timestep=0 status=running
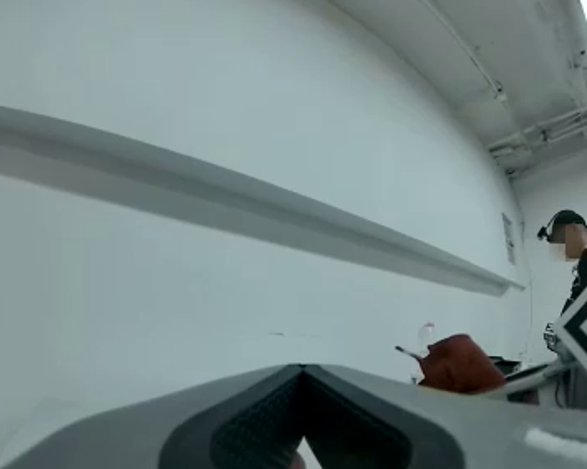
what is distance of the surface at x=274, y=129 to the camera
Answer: 86.2 cm
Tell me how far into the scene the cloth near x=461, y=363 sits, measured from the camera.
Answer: 20.5 cm
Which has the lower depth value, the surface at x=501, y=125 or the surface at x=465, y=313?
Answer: the surface at x=465, y=313
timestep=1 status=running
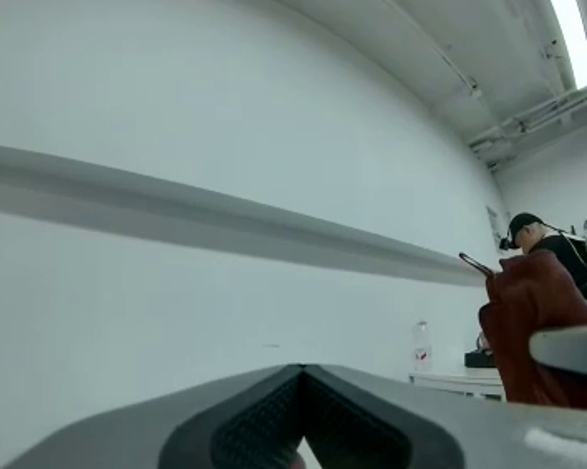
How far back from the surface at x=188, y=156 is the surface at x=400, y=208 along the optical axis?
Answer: 54.3 cm
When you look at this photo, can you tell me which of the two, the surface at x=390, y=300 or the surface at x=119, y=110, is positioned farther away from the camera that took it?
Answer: the surface at x=390, y=300
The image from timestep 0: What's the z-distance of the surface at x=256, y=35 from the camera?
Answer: 93.0 cm
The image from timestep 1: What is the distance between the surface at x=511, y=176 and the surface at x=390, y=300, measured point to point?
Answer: 298.1 cm
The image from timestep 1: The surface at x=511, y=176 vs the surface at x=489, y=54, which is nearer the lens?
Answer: the surface at x=489, y=54
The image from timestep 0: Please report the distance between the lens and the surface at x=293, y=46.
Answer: 103.2 cm
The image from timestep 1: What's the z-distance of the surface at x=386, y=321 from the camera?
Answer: 119.7 cm
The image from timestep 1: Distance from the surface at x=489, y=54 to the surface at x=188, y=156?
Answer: 268.2 cm
